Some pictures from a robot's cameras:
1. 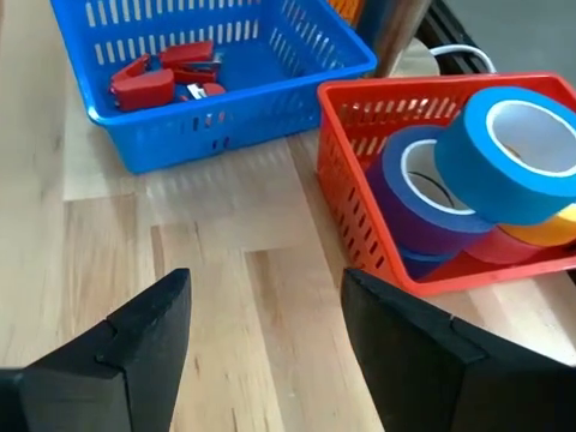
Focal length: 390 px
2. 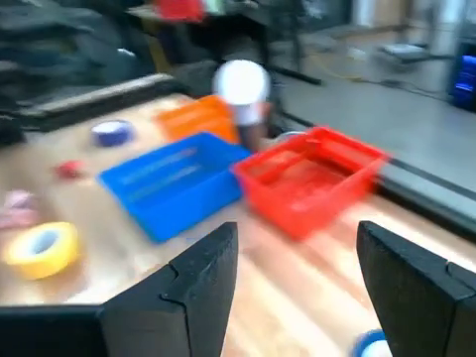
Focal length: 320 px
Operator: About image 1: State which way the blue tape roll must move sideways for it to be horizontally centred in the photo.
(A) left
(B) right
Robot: (A)
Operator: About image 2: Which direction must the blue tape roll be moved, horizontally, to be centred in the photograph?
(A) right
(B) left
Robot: (A)
